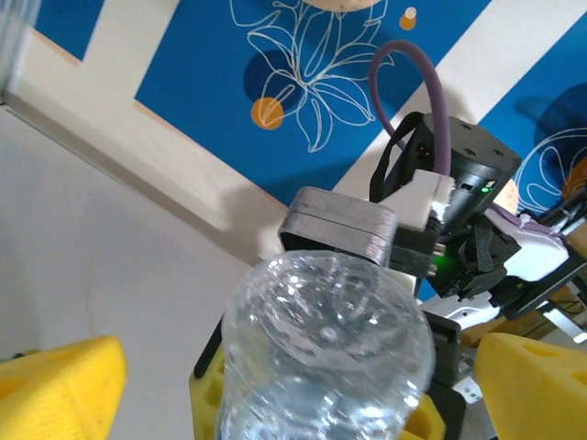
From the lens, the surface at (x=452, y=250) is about 9.9 inches away.
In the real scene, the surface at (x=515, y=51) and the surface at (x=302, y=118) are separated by 14.4 inches, point to point.
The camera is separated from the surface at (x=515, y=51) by 22.7 inches.
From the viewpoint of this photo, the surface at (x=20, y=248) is 18.7 inches away.
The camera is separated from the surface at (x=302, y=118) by 26.3 inches.
